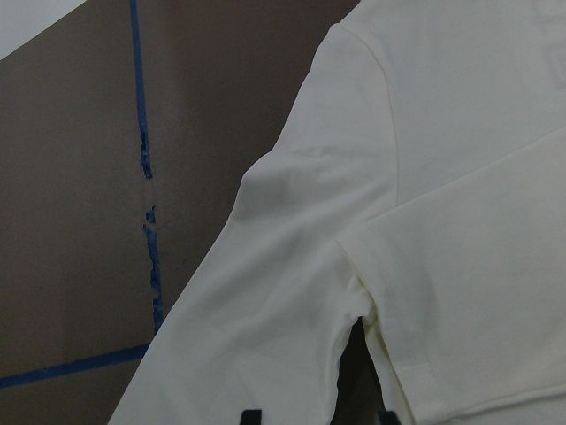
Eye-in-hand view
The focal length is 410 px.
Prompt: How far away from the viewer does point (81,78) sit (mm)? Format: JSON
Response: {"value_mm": 443}

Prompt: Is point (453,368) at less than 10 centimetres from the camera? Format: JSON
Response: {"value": false}

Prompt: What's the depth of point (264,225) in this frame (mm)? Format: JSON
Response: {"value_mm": 300}

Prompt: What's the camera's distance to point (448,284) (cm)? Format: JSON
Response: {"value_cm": 23.5}

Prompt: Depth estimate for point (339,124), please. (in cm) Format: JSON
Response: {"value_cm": 29.3}

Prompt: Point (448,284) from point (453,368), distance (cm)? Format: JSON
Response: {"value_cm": 4.6}

